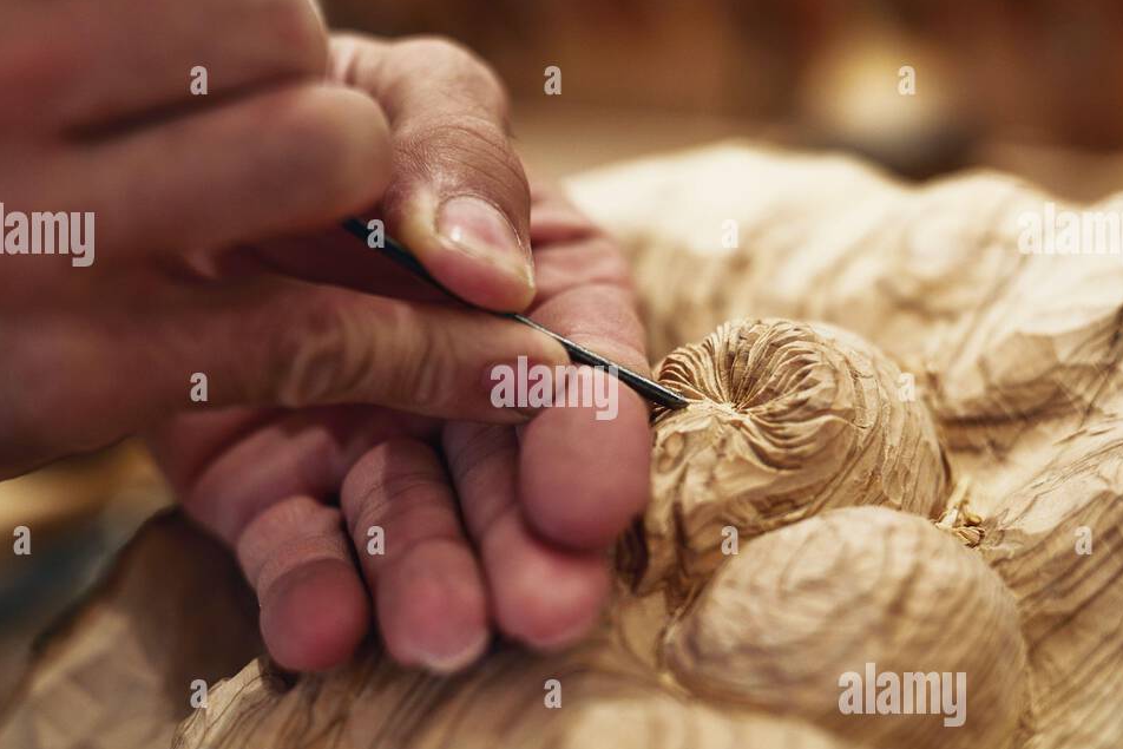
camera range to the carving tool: 28 centimeters
